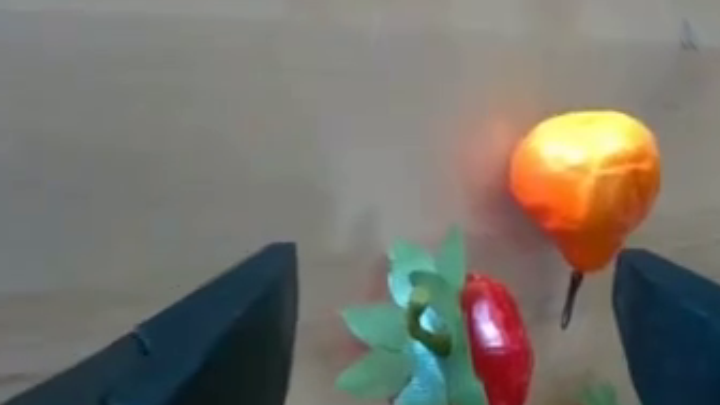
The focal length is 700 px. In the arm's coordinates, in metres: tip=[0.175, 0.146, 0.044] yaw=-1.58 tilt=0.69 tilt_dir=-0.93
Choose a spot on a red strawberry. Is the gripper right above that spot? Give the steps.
Red strawberry: at (470, 356)
Spot straight below the gripper: (333, 264)
Error right in the picture ≈ 0.019 m
Error up in the picture ≈ -0.017 m
Picture right, in the arm's axes = (cos(yaw), sin(yaw)) = (cos(-1.58), sin(-1.58)) = (-0.009, -1.000)
Picture up, in the arm's axes = (-sin(yaw), cos(yaw)) = (1.000, -0.009)
Move = error right × picture right + error up × picture up = 0.019 × (-0.009, -1.000) + (-0.017) × (1.000, -0.009) = (-0.017, -0.019) m
Goal = tip + move = (0.175, 0.146) + (-0.017, -0.019) = (0.158, 0.127) m
Distance to move = √((-0.017)² + (-0.019)²) = 0.025 m
Lined up (within 0.02 m)? 0.025 ≥ 0.02, so no
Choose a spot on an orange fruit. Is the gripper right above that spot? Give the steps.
Orange fruit: at (583, 185)
Spot straight below the gripper: (333, 264)
Error right in the picture ≈ 0.044 m
Error up in the picture ≈ 0.016 m
Picture right, in the arm's axes = (cos(yaw), sin(yaw)) = (cos(-1.58), sin(-1.58)) = (-0.009, -1.000)
Picture up, in the arm's axes = (-sin(yaw), cos(yaw)) = (1.000, -0.009)
Move = error right × picture right + error up × picture up = 0.044 × (-0.009, -1.000) + 0.016 × (1.000, -0.009) = (0.016, -0.044) m
Goal = tip + move = (0.175, 0.146) + (0.016, -0.044) = (0.191, 0.102) m
Distance to move = √(0.016² + (-0.044)²) = 0.047 m
Lined up (within 0.02 m)? 0.047 ≥ 0.02, so no
